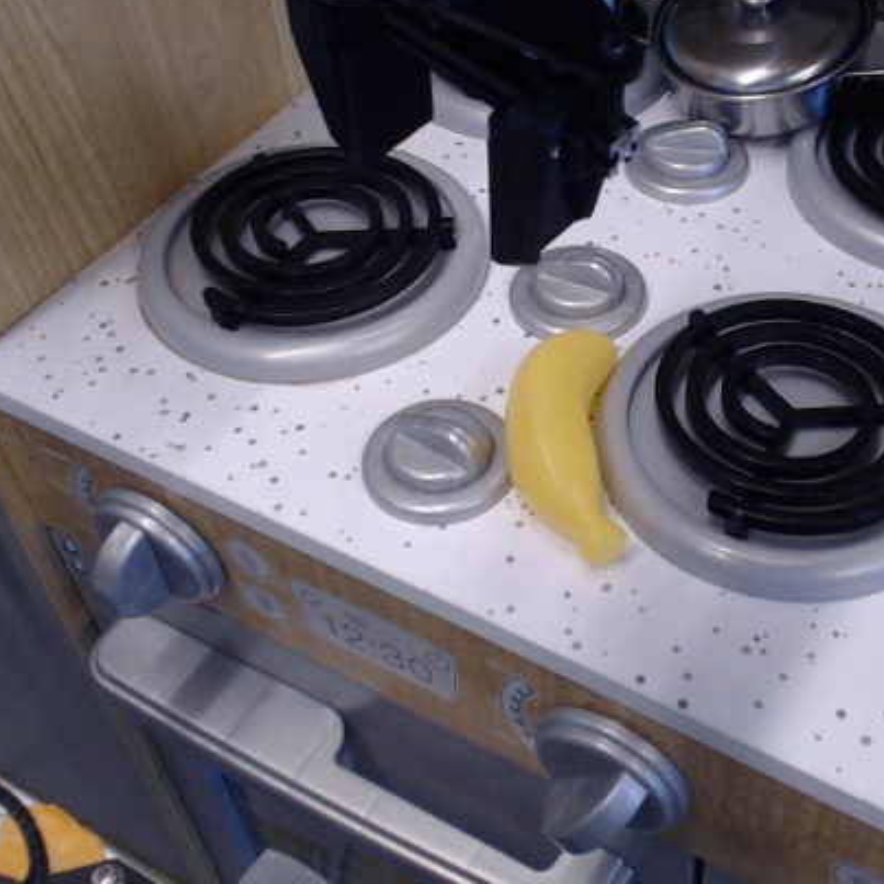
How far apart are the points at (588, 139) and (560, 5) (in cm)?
2.7
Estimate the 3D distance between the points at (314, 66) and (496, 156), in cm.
5.9
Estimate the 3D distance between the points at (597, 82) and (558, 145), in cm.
2.2
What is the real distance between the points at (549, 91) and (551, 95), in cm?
0.1
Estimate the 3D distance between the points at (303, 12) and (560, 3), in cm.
6.6
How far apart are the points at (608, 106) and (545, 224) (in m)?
0.049
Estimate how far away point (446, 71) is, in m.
0.291
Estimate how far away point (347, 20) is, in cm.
30.2
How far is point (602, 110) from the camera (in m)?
0.268
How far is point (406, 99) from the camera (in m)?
0.335
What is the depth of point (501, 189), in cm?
28.8
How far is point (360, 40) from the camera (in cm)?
30.9
